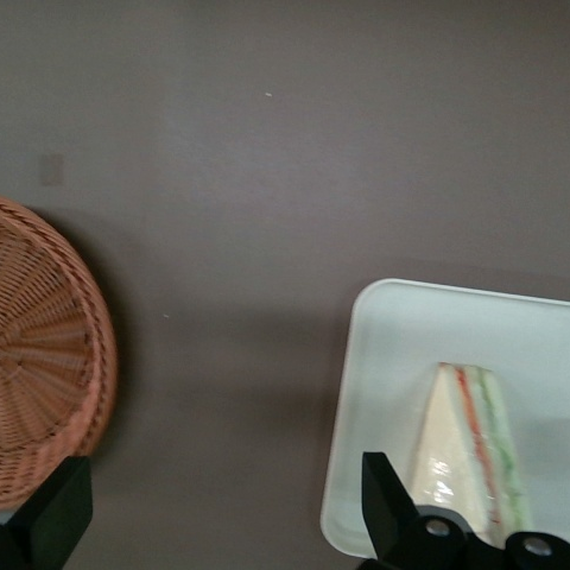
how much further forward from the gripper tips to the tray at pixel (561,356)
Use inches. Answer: 9.2 inches
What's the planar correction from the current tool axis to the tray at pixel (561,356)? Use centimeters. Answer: 28.0 centimeters to the right, 4.4 centimeters down
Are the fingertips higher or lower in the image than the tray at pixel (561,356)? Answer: lower
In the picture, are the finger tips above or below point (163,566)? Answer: above
